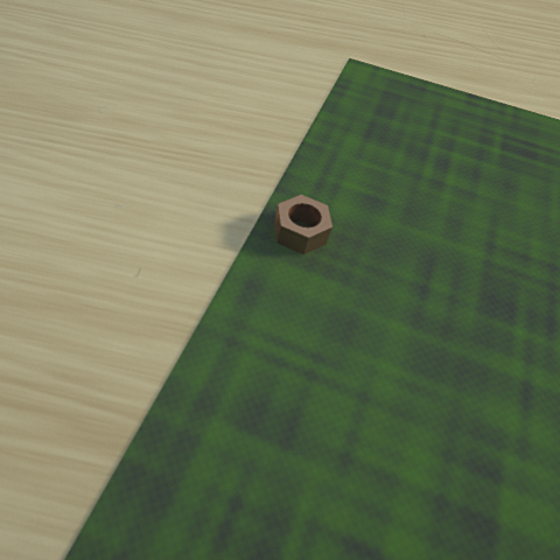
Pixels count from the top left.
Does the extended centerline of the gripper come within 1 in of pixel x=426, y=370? No
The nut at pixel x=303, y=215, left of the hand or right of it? Right
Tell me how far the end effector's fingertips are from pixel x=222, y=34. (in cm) 22.6 cm
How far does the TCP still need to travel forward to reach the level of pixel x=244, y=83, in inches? 6.2 in
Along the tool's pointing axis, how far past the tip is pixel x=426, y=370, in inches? 2.3 in
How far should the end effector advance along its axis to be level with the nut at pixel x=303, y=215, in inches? 3.7 in
